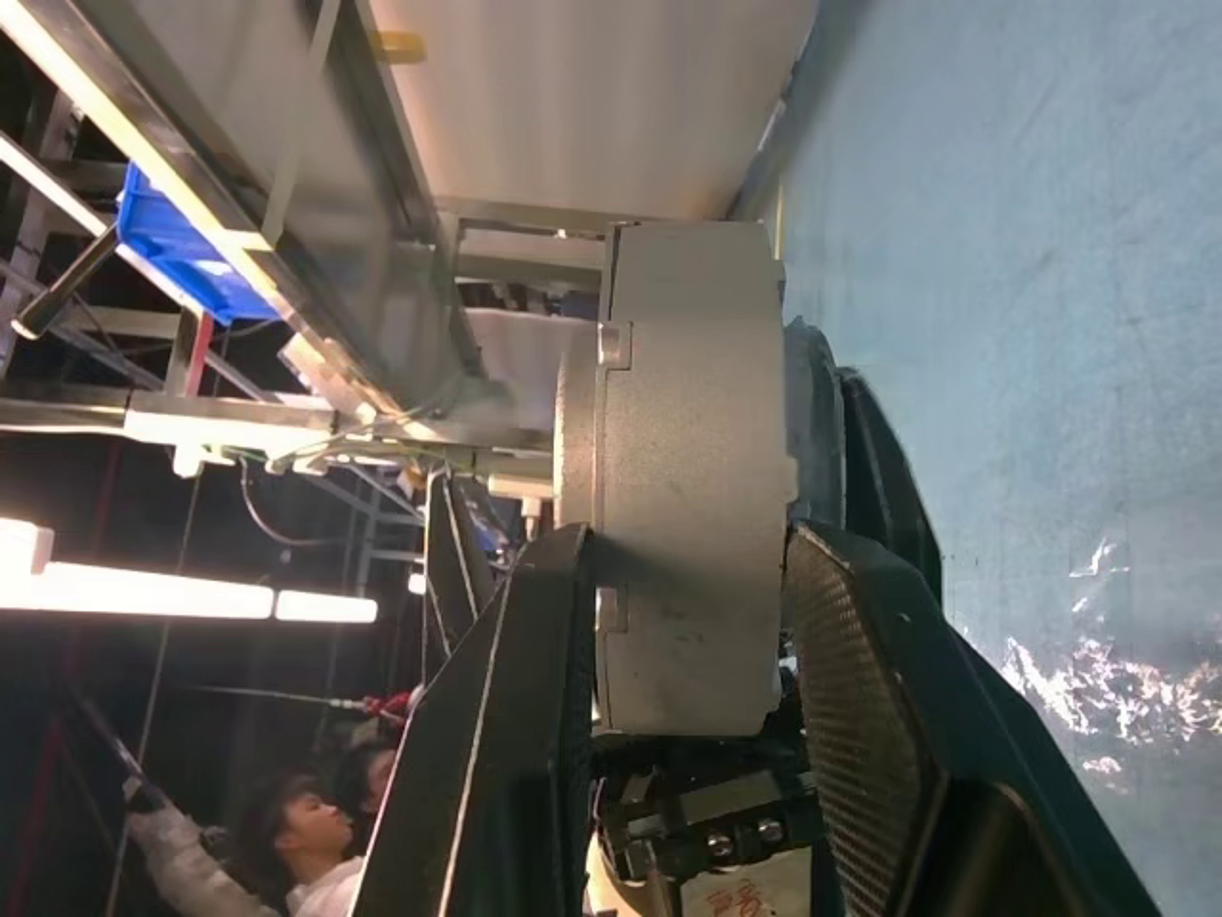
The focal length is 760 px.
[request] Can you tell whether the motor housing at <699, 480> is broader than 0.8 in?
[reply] Yes
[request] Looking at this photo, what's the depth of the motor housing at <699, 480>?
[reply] Around 10.0 cm
